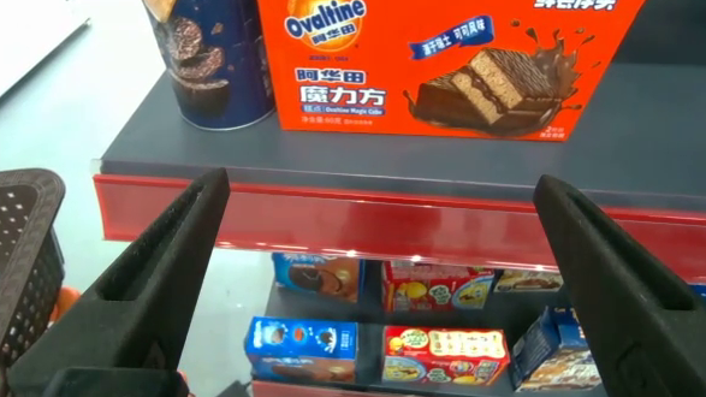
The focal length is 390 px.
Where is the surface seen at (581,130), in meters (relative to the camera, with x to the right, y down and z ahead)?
(0.145, -0.043, 0.252)

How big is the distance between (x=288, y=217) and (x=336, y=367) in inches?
12.73

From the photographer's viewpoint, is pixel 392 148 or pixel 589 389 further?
pixel 589 389

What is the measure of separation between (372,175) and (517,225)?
8.6cm

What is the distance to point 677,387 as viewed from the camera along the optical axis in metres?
0.068

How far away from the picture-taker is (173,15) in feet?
0.660

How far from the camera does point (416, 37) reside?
0.202 metres

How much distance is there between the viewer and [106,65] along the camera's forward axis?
6.156 ft

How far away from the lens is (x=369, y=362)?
1.710ft

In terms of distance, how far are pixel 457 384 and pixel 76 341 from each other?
0.536 m

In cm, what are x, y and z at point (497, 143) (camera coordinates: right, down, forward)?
(8.8, -3.3, 24.4)

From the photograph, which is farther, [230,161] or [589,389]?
[589,389]

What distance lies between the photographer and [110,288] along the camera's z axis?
0.080 m

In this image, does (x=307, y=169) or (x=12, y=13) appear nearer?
(x=307, y=169)

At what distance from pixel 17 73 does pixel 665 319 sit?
2.339 metres

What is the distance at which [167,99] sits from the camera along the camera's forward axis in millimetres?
275

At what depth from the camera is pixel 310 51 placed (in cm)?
21.2

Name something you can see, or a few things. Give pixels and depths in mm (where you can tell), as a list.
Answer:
- blue can (212, 59): 218 mm
- black mesh basket (15, 264)
